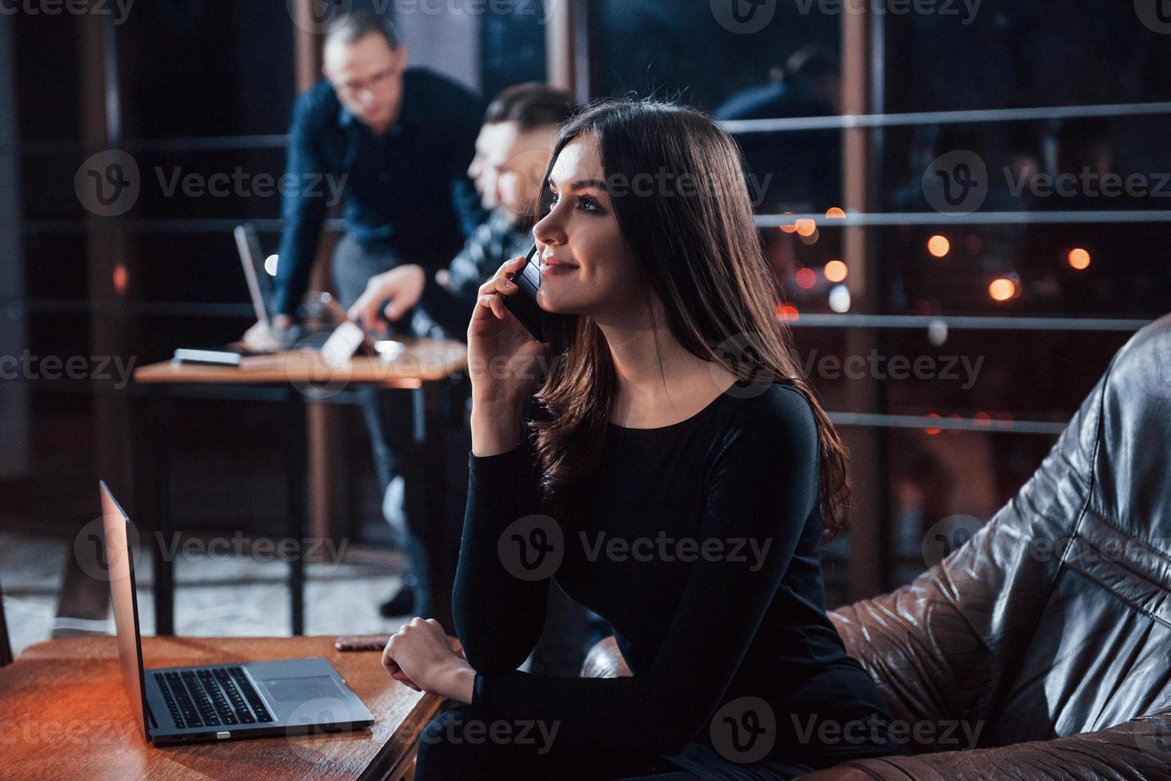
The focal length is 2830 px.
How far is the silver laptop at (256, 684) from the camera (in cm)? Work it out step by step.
Endpoints: (101, 509), (373, 724)
Real size ≈ 38.9 cm
Size in pixels = √((373 - 101)² + (724 - 509)²) = 347 px
Distance = focal length · real size / size in pixels = 2830 · 38.9 / 347 = 317.3 cm
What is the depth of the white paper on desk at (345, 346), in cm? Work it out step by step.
Endpoints: (358, 325), (327, 364)
Real size ≈ 8.6 cm
Size in pixels = √((358 - 327)² + (364 - 325)²) = 50 px
Distance = focal length · real size / size in pixels = 2830 · 8.6 / 50 = 486.8 cm
